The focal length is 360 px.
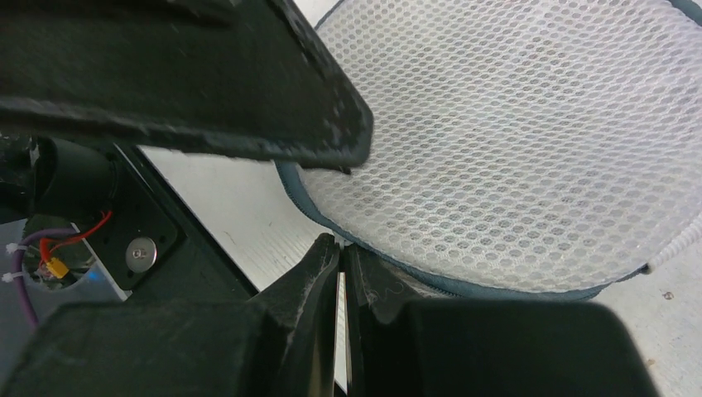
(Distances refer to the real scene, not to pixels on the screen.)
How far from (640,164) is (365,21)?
120mm

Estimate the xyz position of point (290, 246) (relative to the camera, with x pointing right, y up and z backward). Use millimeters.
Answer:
(-46, -38, -282)

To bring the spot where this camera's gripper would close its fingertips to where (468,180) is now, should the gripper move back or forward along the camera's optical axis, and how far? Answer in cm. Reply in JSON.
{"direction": "back", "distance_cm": 2.3}

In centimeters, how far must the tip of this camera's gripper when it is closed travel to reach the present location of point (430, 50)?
9.0

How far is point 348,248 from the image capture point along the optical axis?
0.123m

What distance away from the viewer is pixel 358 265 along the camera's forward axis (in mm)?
106

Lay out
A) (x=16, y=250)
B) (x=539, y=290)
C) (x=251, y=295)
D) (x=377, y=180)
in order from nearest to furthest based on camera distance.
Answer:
(x=539, y=290) → (x=377, y=180) → (x=251, y=295) → (x=16, y=250)

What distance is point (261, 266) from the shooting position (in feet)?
0.933

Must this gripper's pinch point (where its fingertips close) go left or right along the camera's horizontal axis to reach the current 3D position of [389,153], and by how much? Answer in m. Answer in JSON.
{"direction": "right", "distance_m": 0.018}

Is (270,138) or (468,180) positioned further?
(468,180)

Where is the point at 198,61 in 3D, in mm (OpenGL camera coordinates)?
(-26, 24, -62)

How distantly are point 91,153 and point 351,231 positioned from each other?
285 mm

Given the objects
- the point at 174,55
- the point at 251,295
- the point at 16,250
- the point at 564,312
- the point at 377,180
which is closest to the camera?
the point at 564,312

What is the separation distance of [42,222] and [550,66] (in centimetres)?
42.1

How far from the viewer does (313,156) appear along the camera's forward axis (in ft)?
0.235

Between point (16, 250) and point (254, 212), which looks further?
point (16, 250)

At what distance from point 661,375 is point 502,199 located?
0.196 metres

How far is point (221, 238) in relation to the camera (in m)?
0.297

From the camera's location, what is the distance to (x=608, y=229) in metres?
0.113

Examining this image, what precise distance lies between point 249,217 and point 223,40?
242mm

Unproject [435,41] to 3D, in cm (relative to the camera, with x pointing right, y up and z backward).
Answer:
(3.7, 6.8, -15.5)

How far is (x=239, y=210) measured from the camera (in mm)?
297

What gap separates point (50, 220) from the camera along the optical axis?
1.083 feet

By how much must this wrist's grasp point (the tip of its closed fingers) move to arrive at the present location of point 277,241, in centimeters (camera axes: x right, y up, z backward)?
(-5.3, -1.6, -13.5)

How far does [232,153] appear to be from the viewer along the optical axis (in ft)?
0.218

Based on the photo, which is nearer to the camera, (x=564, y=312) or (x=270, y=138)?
(x=564, y=312)
